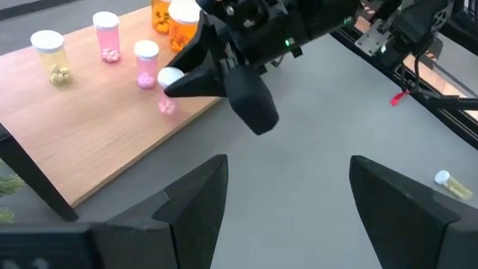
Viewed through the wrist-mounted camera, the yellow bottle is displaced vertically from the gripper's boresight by 0.02 metres up.
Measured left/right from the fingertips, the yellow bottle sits 0.23 metres to the left.
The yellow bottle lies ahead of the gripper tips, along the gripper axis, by 0.19 metres.
